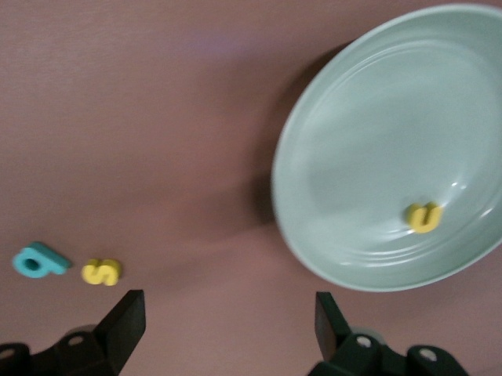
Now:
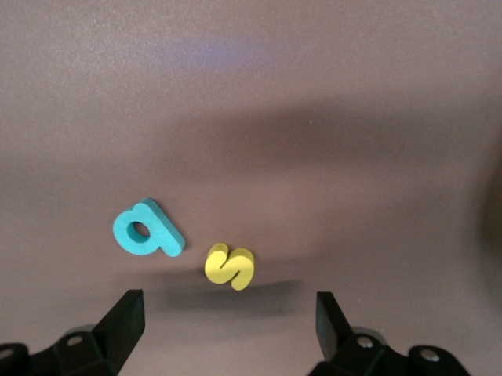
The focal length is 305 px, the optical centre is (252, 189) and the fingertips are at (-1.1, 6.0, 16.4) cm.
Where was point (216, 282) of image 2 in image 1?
[93, 284]
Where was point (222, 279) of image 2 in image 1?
[97, 281]
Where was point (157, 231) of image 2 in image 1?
[45, 262]
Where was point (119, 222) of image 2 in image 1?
[15, 260]
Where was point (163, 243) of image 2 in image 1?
[51, 268]
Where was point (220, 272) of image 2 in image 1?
[95, 278]
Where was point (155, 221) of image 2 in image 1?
[40, 256]
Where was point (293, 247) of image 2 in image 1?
[142, 251]
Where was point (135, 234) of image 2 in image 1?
[29, 266]
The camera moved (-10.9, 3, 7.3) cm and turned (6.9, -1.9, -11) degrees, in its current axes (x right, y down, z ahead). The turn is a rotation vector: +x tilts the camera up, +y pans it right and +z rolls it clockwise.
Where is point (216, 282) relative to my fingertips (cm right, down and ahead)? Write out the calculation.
Match in image 1: (93, 284)
Lens distortion: small
With the camera's turn undone = (93, 284) rotated by (-6.9, 1.9, 11) degrees = (81, 291)
Shift in x = 81 - 216 = -135 px
Pixels from centre = 81 - 252 = -171 px
Depth = (focal length * move right - pixels from centre * move ahead) / shift = (305 * (-10.9) - (-171) * 7.3) / (-135) = (-3324.5 - (-1248.3)) / (-135) = -2076.2 / (-135) = 15.4 cm
Right of the camera = (x - centre x) * depth / focal length = (216 - 252) * 15.4 / 305 = -1.8 cm
Down from the camera = (y - centre y) * depth / focal length = (282 - 189) * 15.4 / 305 = 4.7 cm
From the fingertips = (right, down, depth) - fingertips = (-1.8, 4.7, 15.4) - (-1.1, 6.0, 16.4) = (-0.7, -1.3, -1.0) cm
Between the fingers? maybe
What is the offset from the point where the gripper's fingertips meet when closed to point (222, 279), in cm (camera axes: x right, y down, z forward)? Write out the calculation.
Match in image 1: (97, 281)
Lens distortion: small
With the camera's turn undone = (97, 281) rotated by (-6.9, 1.9, 11) degrees = (85, 289)
Shift in x = 85 - 222 = -137 px
Pixels from centre = 85 - 252 = -167 px
Depth = (focal length * move right - pixels from centre * move ahead) / shift = (305 * (-10.9) - (-167) * 7.3) / (-137) = (-3324.5 - (-1219.1)) / (-137) = -2105.4 / (-137) = 15.4 cm
Right of the camera = (x - centre x) * depth / focal length = (222 - 252) * 15.4 / 305 = -1.5 cm
Down from the camera = (y - centre y) * depth / focal length = (279 - 189) * 15.4 / 305 = 4.5 cm
From the fingertips = (right, down, depth) - fingertips = (-1.5, 4.5, 15.4) - (-1.1, 6.0, 16.4) = (-0.4, -1.5, -1.0) cm
Between the fingers? maybe
